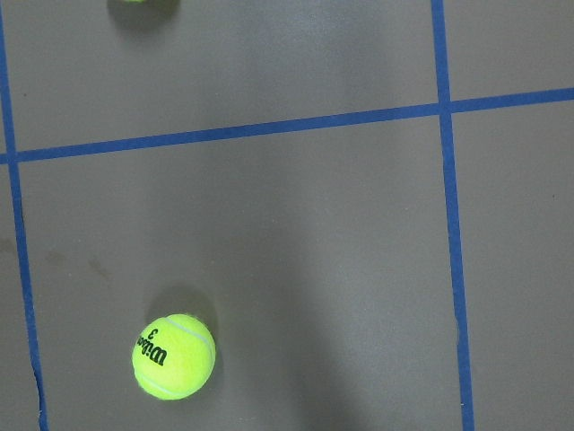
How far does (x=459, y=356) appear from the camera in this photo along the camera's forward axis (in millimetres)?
366

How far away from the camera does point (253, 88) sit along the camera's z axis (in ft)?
1.219

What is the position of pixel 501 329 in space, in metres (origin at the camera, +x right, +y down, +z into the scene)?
(0.188, 0.101, 0.361)

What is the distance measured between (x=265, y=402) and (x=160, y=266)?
16.1 cm

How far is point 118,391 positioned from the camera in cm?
40.1

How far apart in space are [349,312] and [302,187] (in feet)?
0.397

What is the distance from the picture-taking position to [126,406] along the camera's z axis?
0.401m

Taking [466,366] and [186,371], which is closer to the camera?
[186,371]

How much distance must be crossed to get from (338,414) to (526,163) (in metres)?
0.277

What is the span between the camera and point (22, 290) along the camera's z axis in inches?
15.92

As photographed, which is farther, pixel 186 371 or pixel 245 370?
pixel 245 370

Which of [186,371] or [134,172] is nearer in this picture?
[186,371]

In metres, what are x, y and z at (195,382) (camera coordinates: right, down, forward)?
(-0.074, 0.135, 0.332)

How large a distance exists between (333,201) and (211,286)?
138 millimetres

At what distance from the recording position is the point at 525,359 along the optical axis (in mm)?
361

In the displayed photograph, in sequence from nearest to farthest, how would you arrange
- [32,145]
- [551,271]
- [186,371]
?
[186,371] < [551,271] < [32,145]

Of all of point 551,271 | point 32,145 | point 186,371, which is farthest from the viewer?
point 32,145

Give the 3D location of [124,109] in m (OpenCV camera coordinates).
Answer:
(-0.151, -0.097, 0.385)

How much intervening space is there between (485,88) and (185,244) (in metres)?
0.299

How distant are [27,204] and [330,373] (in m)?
0.330

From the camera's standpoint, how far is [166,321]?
346mm

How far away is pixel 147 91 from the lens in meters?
0.381

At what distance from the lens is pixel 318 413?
38.1cm
